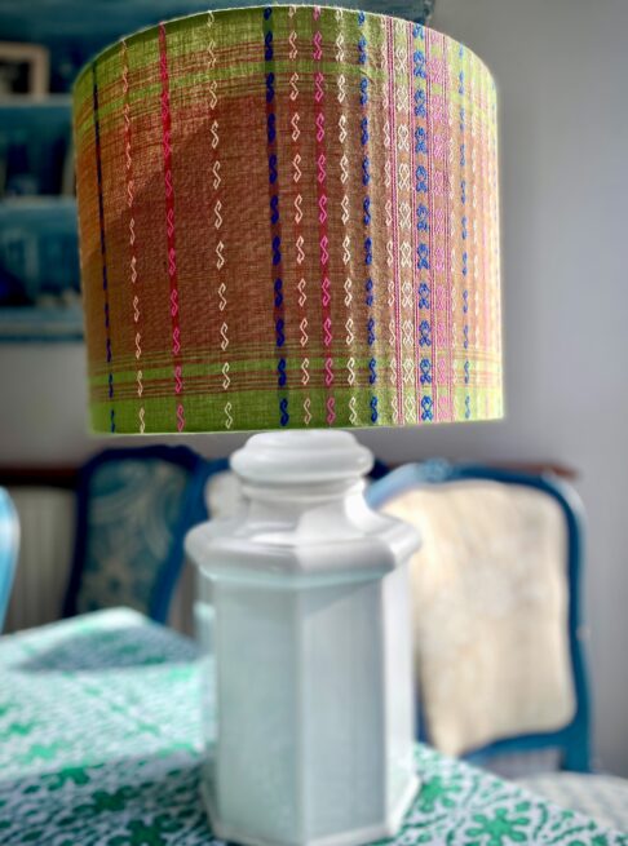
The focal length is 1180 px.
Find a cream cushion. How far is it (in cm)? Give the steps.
Pixel: (489, 612)
Edges: (478, 481), (496, 739)
Size in pixels = √((496 - 478)² + (739 - 481)²) = 259 px
Real size ≈ 41.1 cm
Distance from the camera = focal length · real size / size in pixels = 1180 · 41.1 / 259 = 187.3 cm
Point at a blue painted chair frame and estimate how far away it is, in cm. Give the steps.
Pixel: (574, 525)
Edges: (471, 465), (584, 770)
Size in pixels = √((584 - 471)² + (770 - 465)²) = 325 px
Real size ≈ 51.7 cm
Distance from the camera = focal length · real size / size in pixels = 1180 · 51.7 / 325 = 187.7 cm
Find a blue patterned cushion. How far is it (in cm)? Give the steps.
Pixel: (131, 532)
Edges: (109, 606), (153, 459)
Size in pixels = √((153 - 109)² + (606 - 459)²) = 153 px
Real size ≈ 34.2 cm
Distance from the camera = focal length · real size / size in pixels = 1180 · 34.2 / 153 = 263.8 cm
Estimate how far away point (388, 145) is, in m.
1.116
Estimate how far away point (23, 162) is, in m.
2.781
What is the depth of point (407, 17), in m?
1.127
